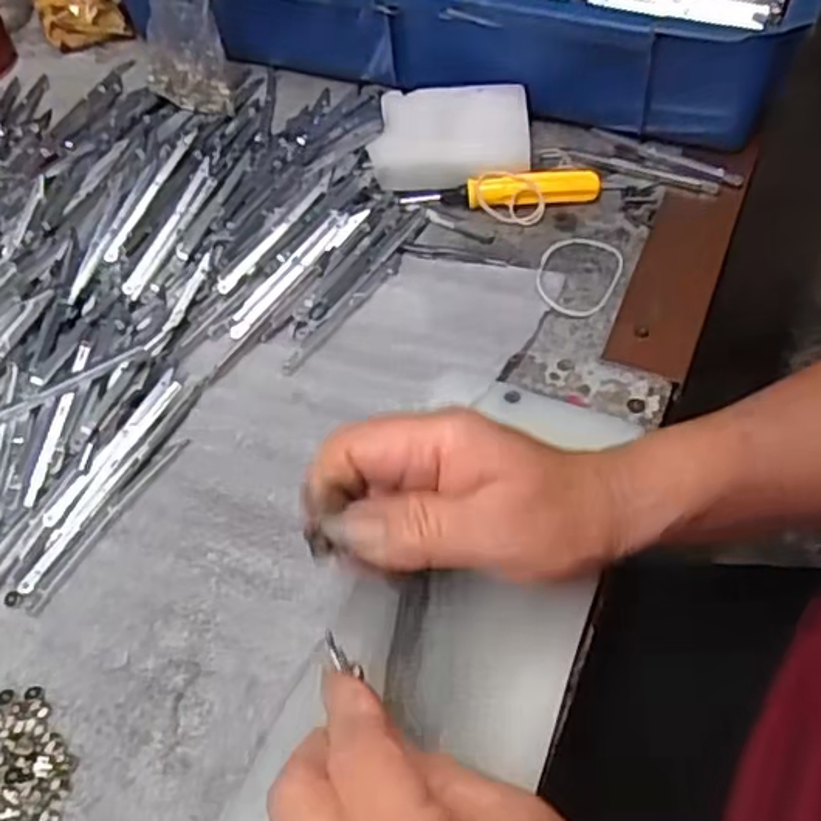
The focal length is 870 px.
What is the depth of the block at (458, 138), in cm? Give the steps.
Edge pixels: (366, 147), (530, 135)
True size parallel to the image plane ≈ 9.0 cm
Size in pixels = √((530 − 366)² + (147 − 135)²) = 164 px
Depth = focal length × true size / size in pixels = 870 × 9.0 / 164 = 47.7 cm
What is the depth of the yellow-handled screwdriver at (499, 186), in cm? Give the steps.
Edge pixels: (398, 196), (601, 185)
True size parallel to the image plane ≈ 11.0 cm
Size in pixels = √((601 − 398)² + (196 − 185)²) = 203 px
Depth = focal length × true size / size in pixels = 870 × 11.0 / 203 = 47.1 cm
